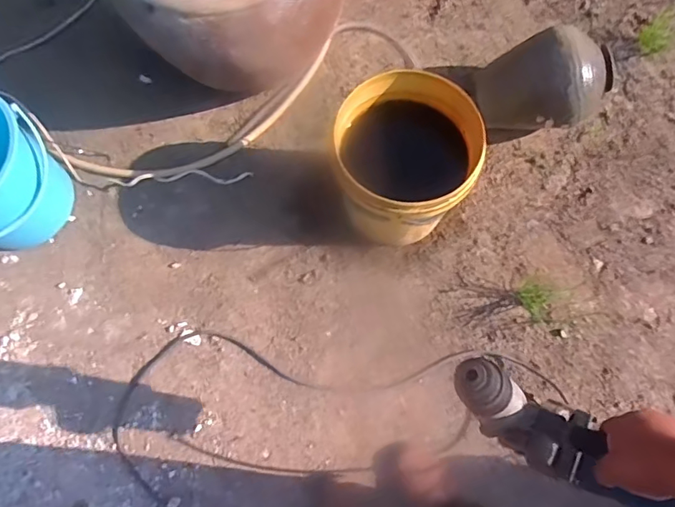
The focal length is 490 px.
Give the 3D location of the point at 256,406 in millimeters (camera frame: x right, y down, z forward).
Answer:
(-193, 362, 1174)

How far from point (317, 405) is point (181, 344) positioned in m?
0.36

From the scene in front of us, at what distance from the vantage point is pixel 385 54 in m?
1.39

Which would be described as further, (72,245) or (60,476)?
(72,245)

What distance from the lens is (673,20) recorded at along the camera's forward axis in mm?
1344

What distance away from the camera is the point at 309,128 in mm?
1349

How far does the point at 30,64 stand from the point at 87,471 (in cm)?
103.8

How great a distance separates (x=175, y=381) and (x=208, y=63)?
72.6 cm

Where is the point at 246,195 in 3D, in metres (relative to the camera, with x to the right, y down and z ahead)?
(-0.245, -0.156, 1.335)

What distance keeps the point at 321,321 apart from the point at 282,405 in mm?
218

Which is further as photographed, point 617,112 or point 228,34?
point 617,112

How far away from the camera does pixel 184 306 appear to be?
1226 mm

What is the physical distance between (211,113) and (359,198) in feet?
1.65

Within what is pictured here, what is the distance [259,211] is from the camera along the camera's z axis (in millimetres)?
1345

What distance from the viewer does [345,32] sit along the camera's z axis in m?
1.41

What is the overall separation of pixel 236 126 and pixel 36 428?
2.933 ft

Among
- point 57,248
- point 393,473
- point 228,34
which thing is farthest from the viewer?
point 57,248

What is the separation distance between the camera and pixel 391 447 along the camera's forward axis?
114.4cm

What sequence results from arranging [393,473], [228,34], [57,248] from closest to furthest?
[228,34], [393,473], [57,248]

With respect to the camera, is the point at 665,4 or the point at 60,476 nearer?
the point at 60,476

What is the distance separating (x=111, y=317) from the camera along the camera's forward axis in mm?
1221

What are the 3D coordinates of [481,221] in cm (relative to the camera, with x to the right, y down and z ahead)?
(36.7, -8.0, 125.7)

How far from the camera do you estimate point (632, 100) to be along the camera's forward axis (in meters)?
1.30
